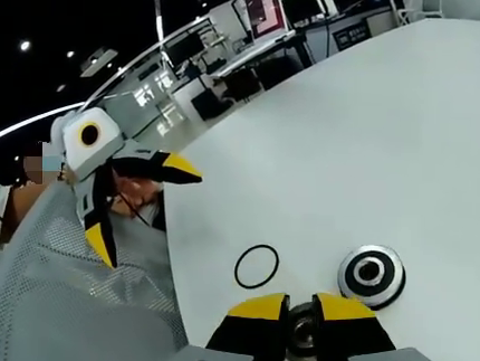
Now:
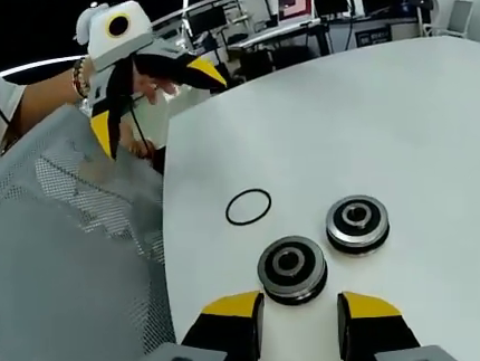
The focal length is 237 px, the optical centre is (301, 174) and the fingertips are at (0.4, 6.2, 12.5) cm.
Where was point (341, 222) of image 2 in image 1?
[353, 283]
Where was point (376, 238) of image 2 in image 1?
[393, 293]
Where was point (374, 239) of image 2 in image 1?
[392, 294]
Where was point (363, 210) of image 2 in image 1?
[375, 266]
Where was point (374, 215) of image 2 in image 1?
[387, 268]
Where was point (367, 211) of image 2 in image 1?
[380, 266]
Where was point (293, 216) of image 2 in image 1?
[303, 272]
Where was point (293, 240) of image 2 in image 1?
[306, 308]
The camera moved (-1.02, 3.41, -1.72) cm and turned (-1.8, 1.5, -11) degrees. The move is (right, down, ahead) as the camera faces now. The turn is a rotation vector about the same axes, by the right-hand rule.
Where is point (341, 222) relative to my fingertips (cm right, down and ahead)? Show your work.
Same point in image 1: (353, 283)
Lens distortion: too large to triangulate
Depth ~ 15.1 cm
Right of the camera = (x - centre x) * depth / focal length = (341 - 301) * 15.1 / 237 = 2.5 cm
Down from the camera = (y - centre y) * depth / focal length = (222 - 174) * 15.1 / 237 = 3.1 cm
From the fingertips = (right, down, depth) - fingertips = (2.5, 3.1, 15.1) - (0.4, 6.2, 12.5) = (2.1, -3.1, 2.6) cm
Is that point where the fingertips would close? no
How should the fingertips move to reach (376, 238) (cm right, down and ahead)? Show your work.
Same point in image 1: (393, 293)
Lens distortion: too large to triangulate
Depth ~ 13.8 cm
Right of the camera ~ 4.7 cm
Down from the camera ~ 4.0 cm
From the fingertips = (right, down, depth) - fingertips = (4.7, 4.0, 13.8) - (0.4, 6.2, 12.5) = (4.3, -2.2, 1.3) cm
Is that point where the fingertips would close? no
